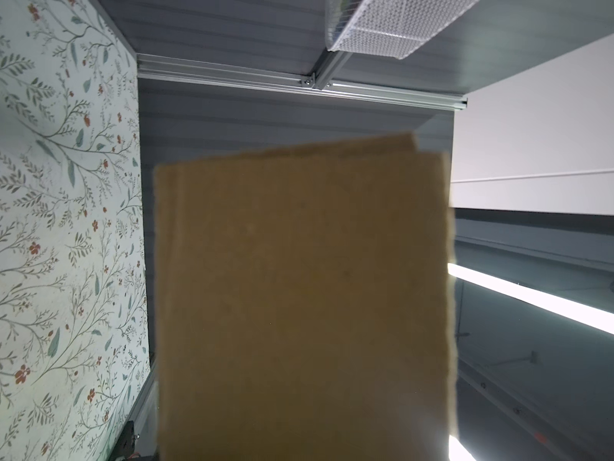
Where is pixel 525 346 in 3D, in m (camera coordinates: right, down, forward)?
(1.943, 0.969, 2.453)

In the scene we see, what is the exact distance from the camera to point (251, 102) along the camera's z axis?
0.708 meters

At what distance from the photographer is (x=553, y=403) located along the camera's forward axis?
2223mm

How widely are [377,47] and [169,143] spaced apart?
55.6cm

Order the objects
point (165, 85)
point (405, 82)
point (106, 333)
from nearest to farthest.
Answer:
point (106, 333)
point (165, 85)
point (405, 82)

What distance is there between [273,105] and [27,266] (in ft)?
2.054

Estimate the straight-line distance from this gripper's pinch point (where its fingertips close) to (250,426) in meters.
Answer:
0.043

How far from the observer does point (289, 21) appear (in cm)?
49.0

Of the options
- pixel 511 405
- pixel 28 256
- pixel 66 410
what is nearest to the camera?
pixel 28 256

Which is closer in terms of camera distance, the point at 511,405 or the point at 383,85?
the point at 383,85

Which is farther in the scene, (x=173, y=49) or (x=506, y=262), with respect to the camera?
(x=506, y=262)

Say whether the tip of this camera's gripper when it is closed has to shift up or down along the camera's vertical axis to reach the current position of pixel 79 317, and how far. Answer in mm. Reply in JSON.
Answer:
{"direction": "down", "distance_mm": 67}

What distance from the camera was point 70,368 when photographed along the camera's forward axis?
1.087 ft

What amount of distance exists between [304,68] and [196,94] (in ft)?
0.960

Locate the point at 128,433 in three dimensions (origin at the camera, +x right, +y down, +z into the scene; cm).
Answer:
(-36.0, 38.1, 49.2)

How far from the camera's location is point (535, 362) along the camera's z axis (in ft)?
7.780

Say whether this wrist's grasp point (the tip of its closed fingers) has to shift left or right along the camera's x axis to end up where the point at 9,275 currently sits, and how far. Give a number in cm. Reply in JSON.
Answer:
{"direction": "left", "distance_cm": 29.3}

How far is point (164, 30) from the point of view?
515mm

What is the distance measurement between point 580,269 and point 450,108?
1.904 meters

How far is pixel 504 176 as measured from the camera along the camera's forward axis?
1.839 metres

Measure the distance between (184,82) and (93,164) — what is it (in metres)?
0.383

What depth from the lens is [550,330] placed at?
229.3cm

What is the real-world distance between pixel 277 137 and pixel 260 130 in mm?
50

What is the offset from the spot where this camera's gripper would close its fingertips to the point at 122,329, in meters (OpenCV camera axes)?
(-0.360, 0.133, 0.394)

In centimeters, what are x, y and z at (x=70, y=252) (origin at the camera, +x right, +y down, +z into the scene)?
(-32.5, 2.8, 33.1)

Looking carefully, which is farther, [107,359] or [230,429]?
[107,359]

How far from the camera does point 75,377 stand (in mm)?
343
